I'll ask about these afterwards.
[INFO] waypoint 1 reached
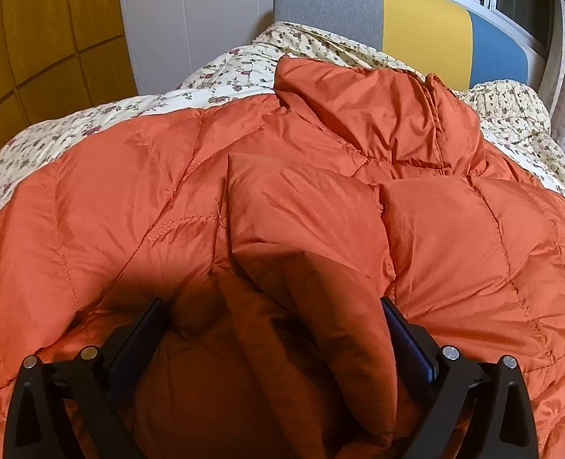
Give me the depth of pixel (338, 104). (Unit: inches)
6.7 inches
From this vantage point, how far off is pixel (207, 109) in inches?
7.5 inches
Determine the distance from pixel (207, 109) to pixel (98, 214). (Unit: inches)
5.2 inches
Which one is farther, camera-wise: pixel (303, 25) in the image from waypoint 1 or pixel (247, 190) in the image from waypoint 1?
Pixel (303, 25) in the image from waypoint 1
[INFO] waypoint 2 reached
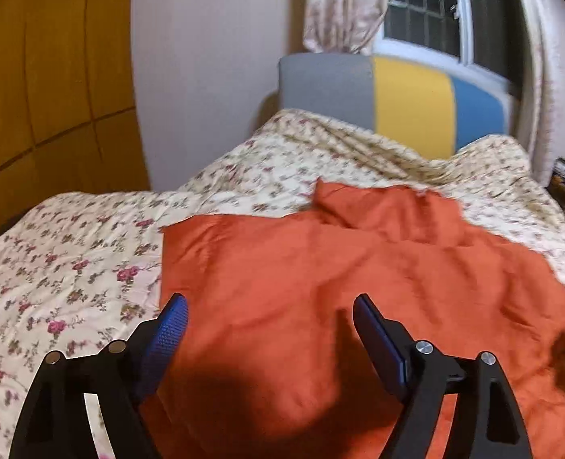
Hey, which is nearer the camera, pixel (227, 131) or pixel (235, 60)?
Pixel (235, 60)
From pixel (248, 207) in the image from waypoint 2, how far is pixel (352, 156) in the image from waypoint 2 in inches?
25.9 inches
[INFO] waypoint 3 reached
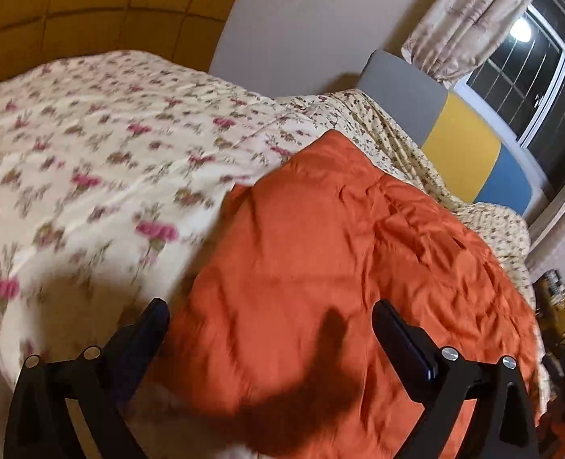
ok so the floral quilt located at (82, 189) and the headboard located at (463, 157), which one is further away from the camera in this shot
The headboard
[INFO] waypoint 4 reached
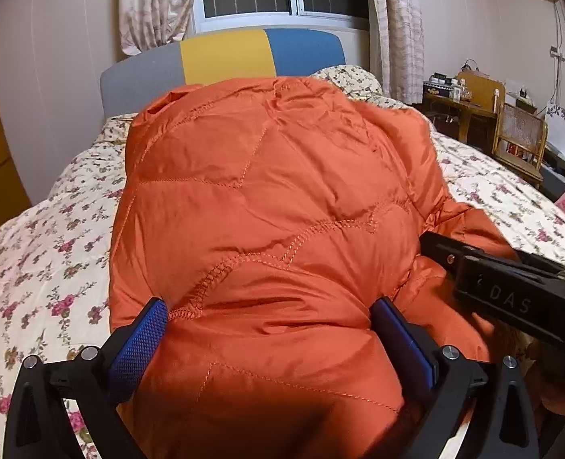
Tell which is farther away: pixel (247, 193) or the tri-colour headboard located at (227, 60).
The tri-colour headboard located at (227, 60)
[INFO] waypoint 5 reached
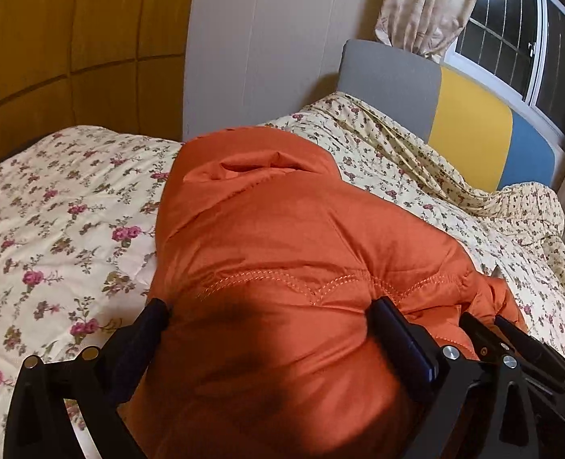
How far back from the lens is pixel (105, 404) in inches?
1.6 inches
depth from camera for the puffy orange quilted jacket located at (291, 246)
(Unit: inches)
4.0 inches
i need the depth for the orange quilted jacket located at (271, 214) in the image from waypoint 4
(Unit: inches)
4.3 inches
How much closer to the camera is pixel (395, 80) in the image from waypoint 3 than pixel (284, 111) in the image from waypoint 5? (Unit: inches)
14.6 inches
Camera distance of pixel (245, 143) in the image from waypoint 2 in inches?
29.0 inches
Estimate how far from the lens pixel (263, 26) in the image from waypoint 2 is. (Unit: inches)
37.5 inches
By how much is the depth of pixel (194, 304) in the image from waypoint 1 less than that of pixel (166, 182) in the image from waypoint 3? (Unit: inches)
4.0 inches
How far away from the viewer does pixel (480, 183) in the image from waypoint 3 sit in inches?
35.1 inches
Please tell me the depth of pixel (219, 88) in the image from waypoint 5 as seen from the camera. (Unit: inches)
50.1 inches
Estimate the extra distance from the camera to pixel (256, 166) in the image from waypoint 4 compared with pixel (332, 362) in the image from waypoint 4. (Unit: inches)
1.7 inches
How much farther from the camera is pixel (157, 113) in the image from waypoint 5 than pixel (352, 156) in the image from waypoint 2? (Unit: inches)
12.4 inches
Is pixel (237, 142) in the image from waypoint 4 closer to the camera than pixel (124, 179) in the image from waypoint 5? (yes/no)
Yes
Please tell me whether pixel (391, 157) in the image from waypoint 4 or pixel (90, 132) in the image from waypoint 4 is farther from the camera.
Pixel (90, 132) in the image from waypoint 4
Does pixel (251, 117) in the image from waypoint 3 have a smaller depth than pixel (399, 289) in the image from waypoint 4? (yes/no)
No
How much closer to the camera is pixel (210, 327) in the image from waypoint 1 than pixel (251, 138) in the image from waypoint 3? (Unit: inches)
9.2 inches
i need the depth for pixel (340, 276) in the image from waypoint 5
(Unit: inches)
4.0 inches
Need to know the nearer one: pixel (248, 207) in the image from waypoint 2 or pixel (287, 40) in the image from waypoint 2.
Pixel (248, 207) in the image from waypoint 2
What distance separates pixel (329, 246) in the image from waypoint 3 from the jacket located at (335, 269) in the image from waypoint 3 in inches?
0.6 inches
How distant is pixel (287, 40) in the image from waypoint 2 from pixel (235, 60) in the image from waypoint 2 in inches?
11.6 inches
